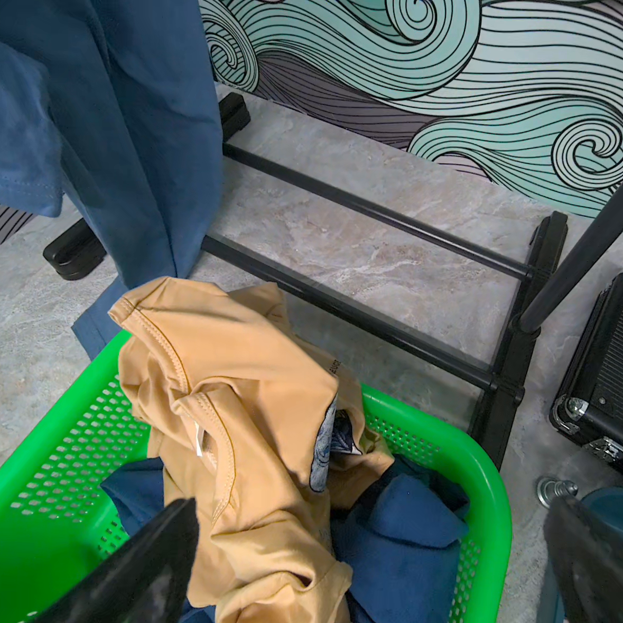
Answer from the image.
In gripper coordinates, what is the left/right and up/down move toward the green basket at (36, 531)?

Left 27.7 cm, down 19.7 cm

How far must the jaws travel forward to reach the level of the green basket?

Roughly 12.5 cm

